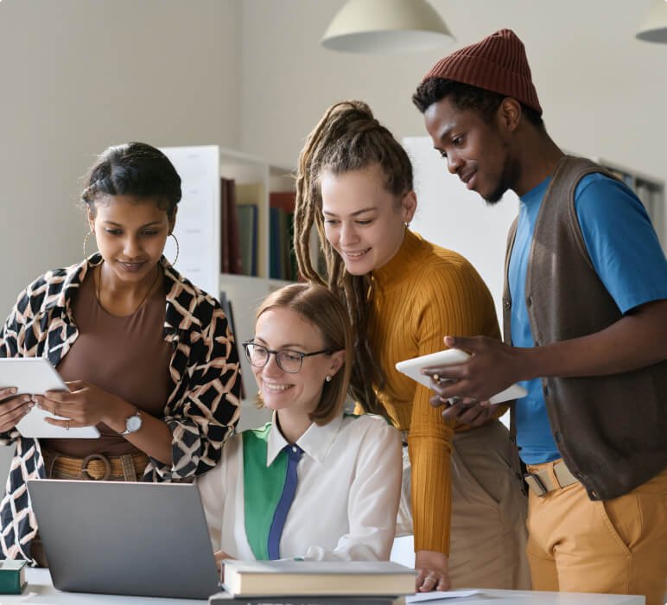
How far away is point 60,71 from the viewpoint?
4496mm

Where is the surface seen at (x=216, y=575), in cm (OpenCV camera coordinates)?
(-18, 42, 166)

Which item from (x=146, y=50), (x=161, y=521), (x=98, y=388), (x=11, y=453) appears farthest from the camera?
(x=146, y=50)

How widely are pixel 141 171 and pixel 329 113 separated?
0.40 meters

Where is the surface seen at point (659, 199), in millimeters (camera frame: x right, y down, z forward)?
(1578, -500, 5266)

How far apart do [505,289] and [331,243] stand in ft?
1.11

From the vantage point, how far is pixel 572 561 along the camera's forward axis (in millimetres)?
1827

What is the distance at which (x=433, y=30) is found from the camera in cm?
423

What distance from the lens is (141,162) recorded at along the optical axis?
2082 millimetres

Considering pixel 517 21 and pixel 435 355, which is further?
pixel 517 21

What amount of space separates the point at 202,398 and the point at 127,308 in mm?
232

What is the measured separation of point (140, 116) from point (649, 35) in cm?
228

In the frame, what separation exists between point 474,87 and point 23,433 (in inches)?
40.2

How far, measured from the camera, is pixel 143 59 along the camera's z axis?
5.09m

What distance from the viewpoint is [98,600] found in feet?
5.58

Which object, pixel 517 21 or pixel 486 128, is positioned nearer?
pixel 486 128

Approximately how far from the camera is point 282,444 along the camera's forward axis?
6.52ft

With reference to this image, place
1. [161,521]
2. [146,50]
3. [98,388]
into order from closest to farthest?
[161,521] < [98,388] < [146,50]

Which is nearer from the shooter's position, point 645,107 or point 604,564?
point 604,564

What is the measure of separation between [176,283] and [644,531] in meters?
0.97

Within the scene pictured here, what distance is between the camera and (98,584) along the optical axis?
1734 millimetres

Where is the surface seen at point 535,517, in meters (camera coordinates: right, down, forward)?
(0.36, 0.38, 1.93)

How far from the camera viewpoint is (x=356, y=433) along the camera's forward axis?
78.5 inches
